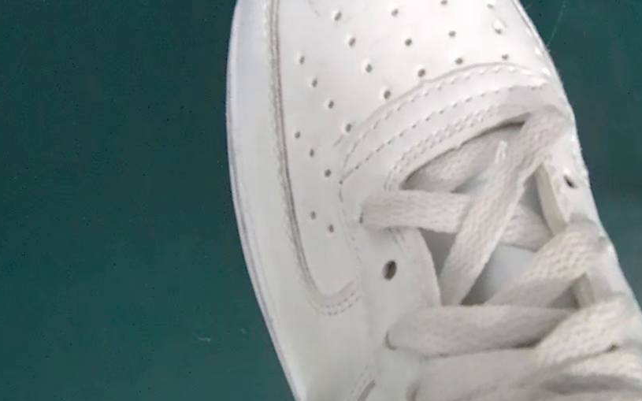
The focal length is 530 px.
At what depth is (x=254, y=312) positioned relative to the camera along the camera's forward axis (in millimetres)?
234

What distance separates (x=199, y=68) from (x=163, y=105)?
2.2 cm

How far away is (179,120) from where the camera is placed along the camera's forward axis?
0.242 meters

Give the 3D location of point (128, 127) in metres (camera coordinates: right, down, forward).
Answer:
(-0.076, -0.028, 0.251)

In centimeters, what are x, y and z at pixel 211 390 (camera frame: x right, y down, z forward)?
(-4.4, 7.7, 24.2)

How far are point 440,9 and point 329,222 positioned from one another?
7.0 centimetres

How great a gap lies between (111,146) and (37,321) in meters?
0.082

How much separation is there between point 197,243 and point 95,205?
4.8 centimetres

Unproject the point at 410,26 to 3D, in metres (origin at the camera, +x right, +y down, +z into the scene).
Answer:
(0.028, -0.049, 0.160)

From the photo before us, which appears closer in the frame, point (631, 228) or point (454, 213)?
point (454, 213)

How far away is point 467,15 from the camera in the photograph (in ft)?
0.521

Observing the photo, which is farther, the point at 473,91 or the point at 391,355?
the point at 473,91

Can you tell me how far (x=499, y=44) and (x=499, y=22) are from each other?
0.011 m

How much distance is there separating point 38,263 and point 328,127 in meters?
0.167

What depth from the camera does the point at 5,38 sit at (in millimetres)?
268

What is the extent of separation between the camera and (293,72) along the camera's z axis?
17.0 centimetres

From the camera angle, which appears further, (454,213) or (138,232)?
(138,232)

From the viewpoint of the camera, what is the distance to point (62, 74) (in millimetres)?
260

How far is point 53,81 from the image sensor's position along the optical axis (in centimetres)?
26.2

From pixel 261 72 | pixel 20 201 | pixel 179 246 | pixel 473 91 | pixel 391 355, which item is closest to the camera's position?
pixel 391 355

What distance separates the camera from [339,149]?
0.161 meters

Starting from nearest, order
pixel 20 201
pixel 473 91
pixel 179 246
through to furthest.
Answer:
pixel 473 91 → pixel 179 246 → pixel 20 201

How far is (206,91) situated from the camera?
0.238m
